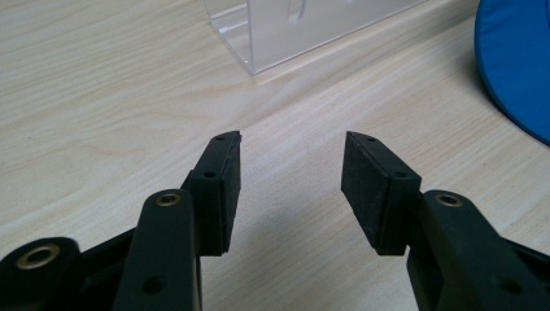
The actual distance between the point at (62, 113) and the point at (287, 71) is close to 13.3 cm.
The camera depth at the point at (62, 113) is 15.9 cm.
The point at (533, 293) sits 4.5 cm from the camera.
The point at (326, 27) sits 17.7 cm from the camera.
From where the picture was taken, the point at (87, 261) is about 6.2 cm away.
The direct distance between the point at (326, 27) and the point at (413, 62) works out to 6.1 cm.
